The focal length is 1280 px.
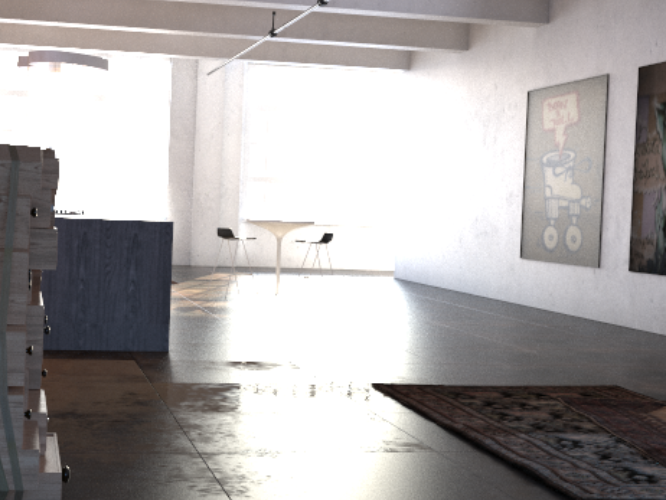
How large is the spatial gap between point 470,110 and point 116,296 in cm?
987

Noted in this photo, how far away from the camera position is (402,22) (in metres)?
18.2

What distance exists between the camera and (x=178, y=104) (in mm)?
23040

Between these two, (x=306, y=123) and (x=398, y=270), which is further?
(x=306, y=123)

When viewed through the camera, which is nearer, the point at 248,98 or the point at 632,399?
the point at 632,399

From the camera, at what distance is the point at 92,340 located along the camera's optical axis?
9.28 m

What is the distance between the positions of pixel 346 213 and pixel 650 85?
1157 cm

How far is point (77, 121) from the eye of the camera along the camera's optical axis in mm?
22621

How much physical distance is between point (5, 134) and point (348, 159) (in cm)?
631

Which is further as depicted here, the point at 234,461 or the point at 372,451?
the point at 372,451

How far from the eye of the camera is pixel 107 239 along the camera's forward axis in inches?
365

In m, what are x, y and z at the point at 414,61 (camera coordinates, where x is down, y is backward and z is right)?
(-3.09, -20.93, 1.33)

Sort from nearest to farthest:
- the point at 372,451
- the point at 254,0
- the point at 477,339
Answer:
1. the point at 372,451
2. the point at 477,339
3. the point at 254,0

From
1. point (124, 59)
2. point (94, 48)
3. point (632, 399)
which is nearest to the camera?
point (632, 399)

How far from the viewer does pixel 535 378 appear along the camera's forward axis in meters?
8.73

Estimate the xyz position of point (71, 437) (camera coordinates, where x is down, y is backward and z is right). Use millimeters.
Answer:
(859, -5828, -1199)

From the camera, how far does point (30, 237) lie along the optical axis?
4629 millimetres

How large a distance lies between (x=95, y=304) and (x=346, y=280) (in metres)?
11.1

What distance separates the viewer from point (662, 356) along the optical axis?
1051 centimetres

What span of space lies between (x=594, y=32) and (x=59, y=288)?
24.9 feet

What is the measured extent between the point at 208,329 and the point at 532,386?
3885 millimetres

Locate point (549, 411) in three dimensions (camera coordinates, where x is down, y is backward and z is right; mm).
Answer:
(898, -7124, 1206)

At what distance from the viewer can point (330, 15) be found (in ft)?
58.8
